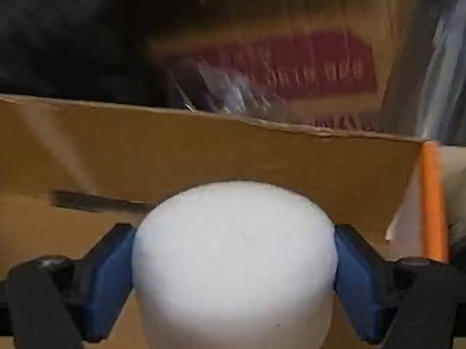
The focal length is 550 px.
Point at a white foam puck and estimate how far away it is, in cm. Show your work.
Position in the image: (234, 262)
Edges: (134, 283), (333, 283)
Apparent size = 333 - 134 = 199 px
Actual size ≈ 4.4 cm
Depth = focal length · actual size / apparent size = 550 · 4.4 / 199 = 12.2 cm
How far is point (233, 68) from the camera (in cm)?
38.1
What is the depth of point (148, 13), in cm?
40.2
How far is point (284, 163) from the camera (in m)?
0.23
